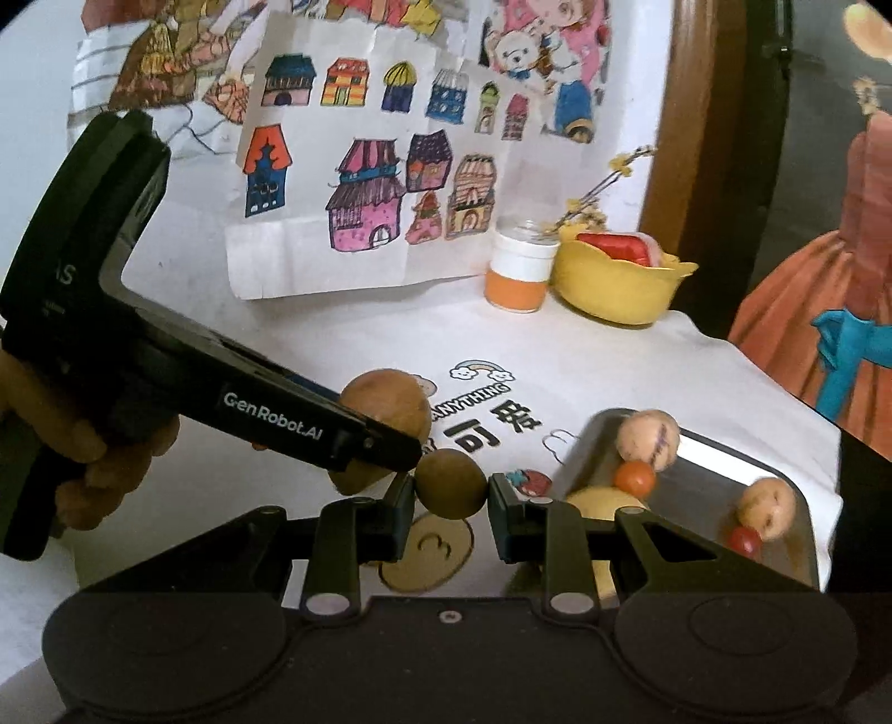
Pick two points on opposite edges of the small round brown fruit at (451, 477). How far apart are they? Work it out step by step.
Actual size ~ 2.3 cm
Edge pixels: (451, 449), (451, 519)
Size in the image = 519 - 449 = 70 px
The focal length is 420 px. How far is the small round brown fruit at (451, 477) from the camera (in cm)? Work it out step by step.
Distance from the camera = focal length * actual size / size in the image = 420 * 2.3 / 70 = 13.8 cm
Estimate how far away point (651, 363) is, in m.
0.441
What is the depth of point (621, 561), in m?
0.078
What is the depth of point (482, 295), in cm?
53.6
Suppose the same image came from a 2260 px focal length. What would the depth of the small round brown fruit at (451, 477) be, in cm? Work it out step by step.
Distance from the camera = focal length * actual size / size in the image = 2260 * 2.3 / 70 = 74.3 cm
